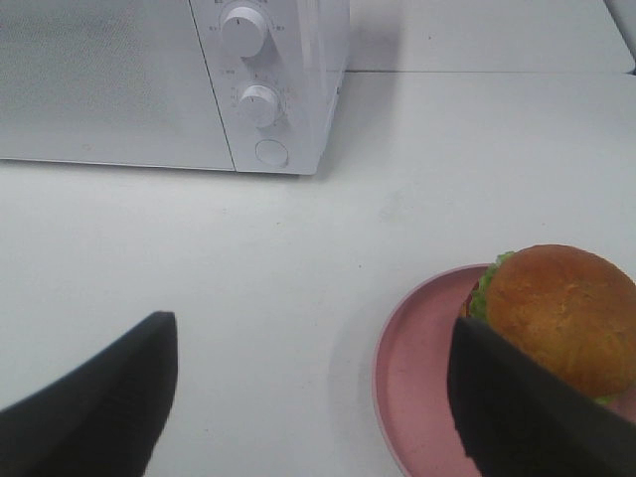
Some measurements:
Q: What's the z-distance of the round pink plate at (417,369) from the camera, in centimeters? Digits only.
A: 38.5
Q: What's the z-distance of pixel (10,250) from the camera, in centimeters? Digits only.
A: 52.5
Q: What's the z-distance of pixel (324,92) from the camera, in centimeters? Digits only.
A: 54.6
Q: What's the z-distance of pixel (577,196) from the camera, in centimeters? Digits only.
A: 50.3
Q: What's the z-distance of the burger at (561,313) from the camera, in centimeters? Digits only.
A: 30.2
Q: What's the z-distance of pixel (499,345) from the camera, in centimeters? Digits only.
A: 10.5
